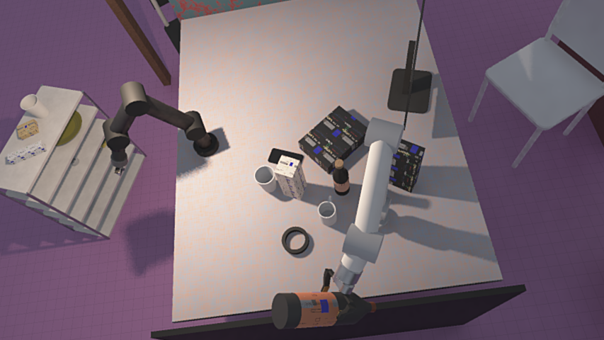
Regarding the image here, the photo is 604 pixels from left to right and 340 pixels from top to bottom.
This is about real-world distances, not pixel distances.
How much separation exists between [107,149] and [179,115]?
3.861 feet

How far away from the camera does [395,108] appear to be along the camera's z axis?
1825 mm

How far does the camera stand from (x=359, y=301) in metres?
1.19

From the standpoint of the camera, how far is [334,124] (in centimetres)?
177.1

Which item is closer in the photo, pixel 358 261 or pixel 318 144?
pixel 358 261

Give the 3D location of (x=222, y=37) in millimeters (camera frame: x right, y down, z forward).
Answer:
(-395, -658, 2143)

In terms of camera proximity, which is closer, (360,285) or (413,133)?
(360,285)

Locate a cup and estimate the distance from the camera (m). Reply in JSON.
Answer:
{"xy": [265, 177], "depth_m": 1.740}

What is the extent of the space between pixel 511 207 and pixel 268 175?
1.47 metres

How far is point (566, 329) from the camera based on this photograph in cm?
210.4

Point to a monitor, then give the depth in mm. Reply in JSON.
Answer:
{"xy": [418, 85], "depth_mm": 1859}

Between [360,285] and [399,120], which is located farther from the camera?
[399,120]

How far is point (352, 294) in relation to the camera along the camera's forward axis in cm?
120.2

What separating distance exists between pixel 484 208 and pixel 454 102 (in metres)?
0.72

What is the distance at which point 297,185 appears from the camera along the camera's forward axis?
63.34 inches

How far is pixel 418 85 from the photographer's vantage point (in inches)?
73.20

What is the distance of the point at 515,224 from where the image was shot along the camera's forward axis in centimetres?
235.4

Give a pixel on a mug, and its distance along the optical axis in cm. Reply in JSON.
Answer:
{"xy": [326, 212], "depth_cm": 167.0}

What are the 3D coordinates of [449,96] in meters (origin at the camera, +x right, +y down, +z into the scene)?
(0.948, -0.469, 2.758)

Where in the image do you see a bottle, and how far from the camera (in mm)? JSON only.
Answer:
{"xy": [316, 309], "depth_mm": 1106}

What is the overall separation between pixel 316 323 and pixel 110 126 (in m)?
1.03
